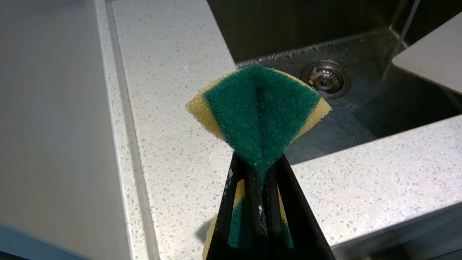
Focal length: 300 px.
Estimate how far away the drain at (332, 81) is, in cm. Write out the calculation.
True size ≈ 11.5 cm
Opposite edges: (310, 63), (346, 92)
Size in pixels = √((346 - 310)² + (92 - 63)²) = 46 px
Depth = focal length · true size / size in pixels = 300 · 11.5 / 46 = 75.0 cm
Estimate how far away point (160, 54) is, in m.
0.445
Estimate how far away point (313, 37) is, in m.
0.725
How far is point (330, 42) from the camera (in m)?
0.749
